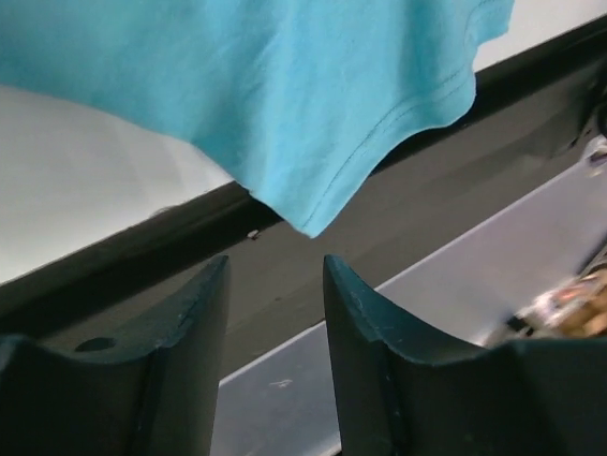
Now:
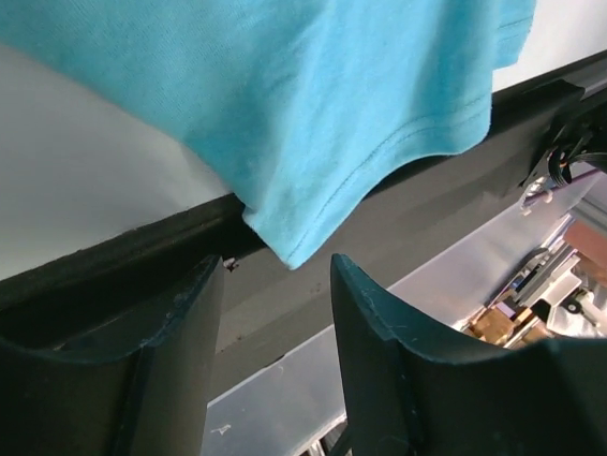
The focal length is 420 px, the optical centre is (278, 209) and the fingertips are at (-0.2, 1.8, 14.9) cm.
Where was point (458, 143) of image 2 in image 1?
[445, 116]
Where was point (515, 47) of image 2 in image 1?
[502, 18]
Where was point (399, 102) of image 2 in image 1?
[385, 86]
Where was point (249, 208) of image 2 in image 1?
[249, 189]
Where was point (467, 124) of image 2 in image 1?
[449, 99]
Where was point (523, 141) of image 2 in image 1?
[563, 100]
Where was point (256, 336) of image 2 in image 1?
[295, 297]
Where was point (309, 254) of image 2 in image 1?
[325, 224]
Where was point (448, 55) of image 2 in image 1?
[419, 41]
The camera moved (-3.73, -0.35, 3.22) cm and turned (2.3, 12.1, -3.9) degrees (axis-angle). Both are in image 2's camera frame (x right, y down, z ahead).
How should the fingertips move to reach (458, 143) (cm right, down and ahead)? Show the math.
Same point in image 1: (445, 116)
Lens distortion: small
Corrected for the turn = (445, 116) rotated by (-2.3, -12.1, 3.9) degrees = (353, 146)
Disparity in x = 353 - 458 = -105 px
Pixels from centre = 353 - 278 = 75 px
Depth = (focal length · move right - pixels from centre · move ahead) / disparity = (420 · (-3.73) - 75 · 3.22) / (-105) = (-1566.6 - 241.5) / (-105) = -1808.1 / (-105) = 17.2 cm
Right of the camera = (x - centre x) · depth / focal length = (458 - 278) · 17.2 / 420 = 7.4 cm
Down from the camera = (y - centre y) · depth / focal length = (143 - 209) · 17.2 / 420 = -2.7 cm
Offset = (right, down, depth) - fingertips = (7.4, -2.7, 17.2) - (-0.2, 1.8, 14.9) = (7.6, -4.5, 2.3) cm
Would closing now pinch that exact spot? no
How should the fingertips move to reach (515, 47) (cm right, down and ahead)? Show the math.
Same point in image 1: (502, 18)
Lens distortion: small
Corrected for the turn = (502, 18) rotated by (-2.3, -12.1, 3.9) degrees = (406, 64)
Disparity in x = 406 - 515 = -109 px
Pixels from centre = 406 - 278 = 128 px
Depth = (focal length · move right - pixels from centre · move ahead) / disparity = (420 · (-3.73) - 128 · 3.22) / (-109) = (-1566.6 - 412.16) / (-109) = -1978.76 / (-109) = 18.2 cm
Right of the camera ≈ 10.4 cm
Down from the camera ≈ -7.1 cm
Offset = (right, down, depth) - fingertips = (10.4, -7.1, 18.2) - (-0.2, 1.8, 14.9) = (10.6, -8.9, 3.3) cm
Would closing now pinch that exact spot? no
